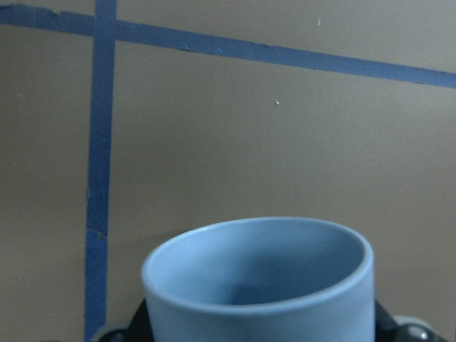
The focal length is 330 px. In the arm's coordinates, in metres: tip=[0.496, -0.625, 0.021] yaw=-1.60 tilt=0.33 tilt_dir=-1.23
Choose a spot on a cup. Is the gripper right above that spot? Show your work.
Cup: at (261, 279)
Going straight down, the gripper lands at: (254, 291)
Error right in the picture ≈ 0.012 m
Error up in the picture ≈ -0.001 m
Picture right, in the arm's axes = (cos(yaw), sin(yaw)) = (cos(-1.60), sin(-1.60)) = (-0.029, -1.000)
Picture up, in the arm's axes = (-sin(yaw), cos(yaw)) = (1.000, -0.029)
Move = error right · picture right + error up · picture up = 0.012 · (-0.029, -1.000) + (-0.001) · (1.000, -0.029) = (-0.001, -0.012) m
Goal = tip + move = (0.496, -0.625) + (-0.001, -0.012) = (0.495, -0.637) m
Length of the move = √((-0.001)² + (-0.012)²) = 0.012 m
Lined up (within 0.02 m)? 0.012 < 0.02, so yes
